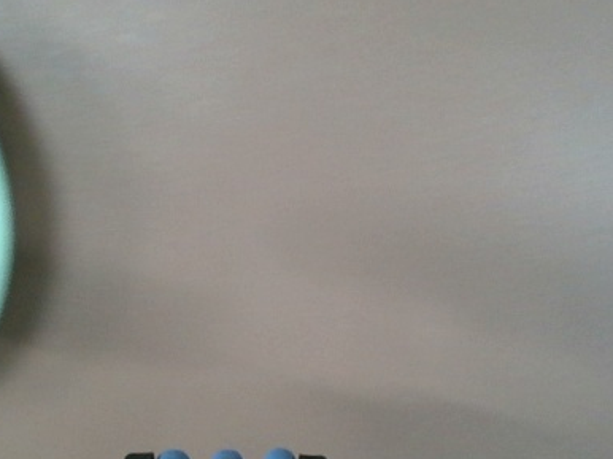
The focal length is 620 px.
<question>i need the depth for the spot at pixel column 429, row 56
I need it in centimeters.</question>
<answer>23.8 centimetres.</answer>
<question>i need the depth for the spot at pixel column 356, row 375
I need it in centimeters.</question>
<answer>25.8 centimetres.</answer>
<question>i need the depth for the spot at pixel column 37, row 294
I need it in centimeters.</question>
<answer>25.5 centimetres.</answer>
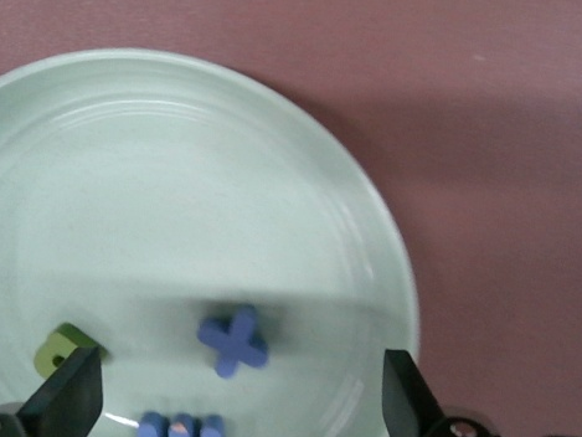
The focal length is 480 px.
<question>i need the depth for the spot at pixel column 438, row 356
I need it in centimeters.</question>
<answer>20.2 centimetres.</answer>
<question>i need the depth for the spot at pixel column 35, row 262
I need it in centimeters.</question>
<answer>19.2 centimetres.</answer>
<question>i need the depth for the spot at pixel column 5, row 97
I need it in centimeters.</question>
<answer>15.6 centimetres.</answer>
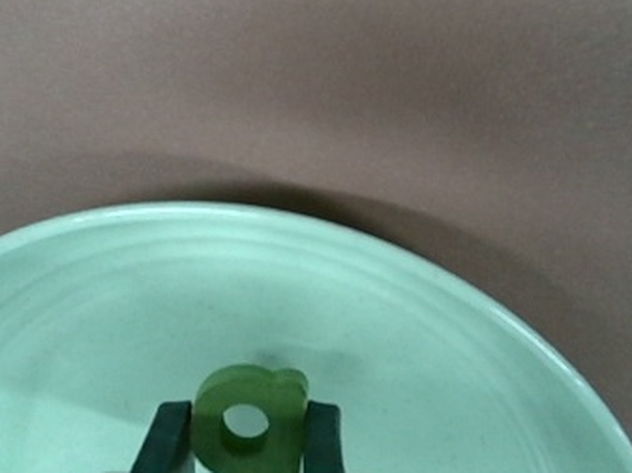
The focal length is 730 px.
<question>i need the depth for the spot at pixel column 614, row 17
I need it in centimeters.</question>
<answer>14.4 centimetres.</answer>
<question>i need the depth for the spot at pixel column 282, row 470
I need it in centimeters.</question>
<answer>15.8 centimetres.</answer>
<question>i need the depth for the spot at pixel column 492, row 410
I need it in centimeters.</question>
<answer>17.1 centimetres.</answer>
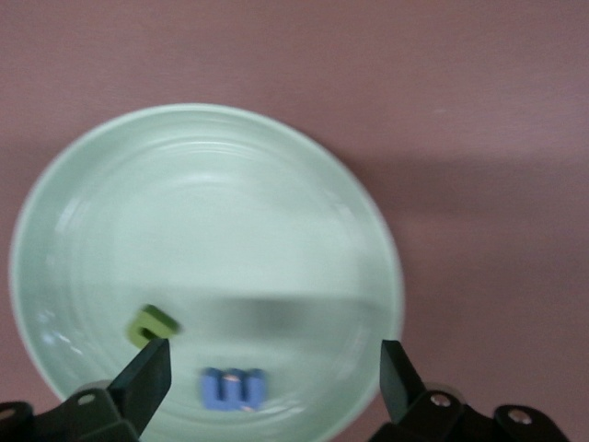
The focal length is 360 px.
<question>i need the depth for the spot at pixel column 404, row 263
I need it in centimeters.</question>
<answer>19.9 centimetres.</answer>
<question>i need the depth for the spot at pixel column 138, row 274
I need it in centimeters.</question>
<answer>20.2 centimetres.</answer>
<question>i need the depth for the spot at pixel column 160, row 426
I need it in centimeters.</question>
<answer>21.2 centimetres.</answer>
